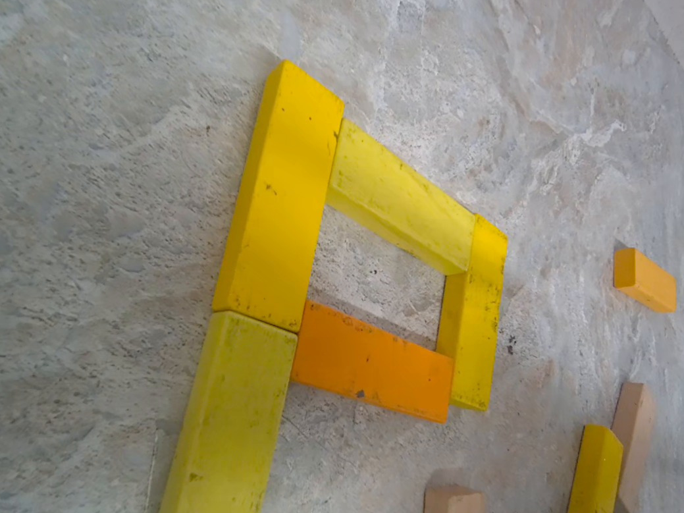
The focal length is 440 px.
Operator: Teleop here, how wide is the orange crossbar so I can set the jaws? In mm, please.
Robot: Roughly 27 mm.
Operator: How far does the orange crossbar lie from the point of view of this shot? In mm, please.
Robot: Roughly 170 mm.
